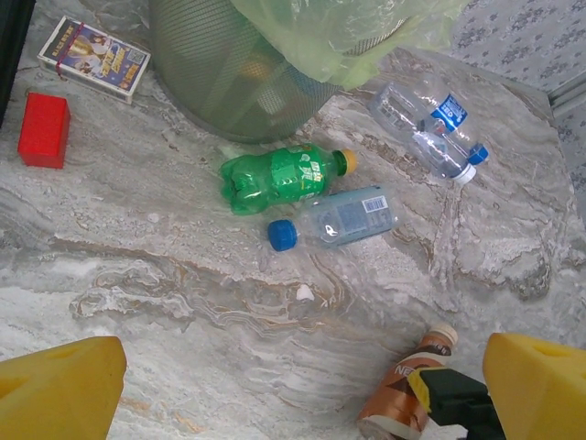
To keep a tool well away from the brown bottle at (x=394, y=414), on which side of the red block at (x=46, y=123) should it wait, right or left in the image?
left
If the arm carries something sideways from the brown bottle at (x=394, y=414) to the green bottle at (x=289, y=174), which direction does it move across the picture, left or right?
left
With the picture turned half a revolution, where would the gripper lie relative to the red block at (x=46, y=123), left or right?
left
